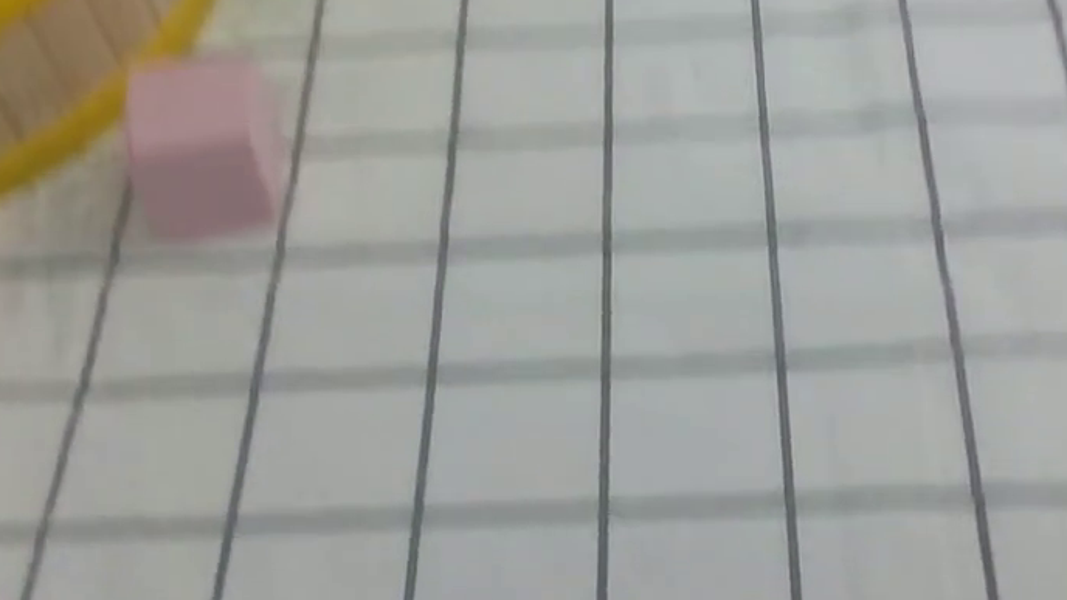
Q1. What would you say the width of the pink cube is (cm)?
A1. 4.4 centimeters

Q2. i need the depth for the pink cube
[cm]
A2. 38.8 centimeters

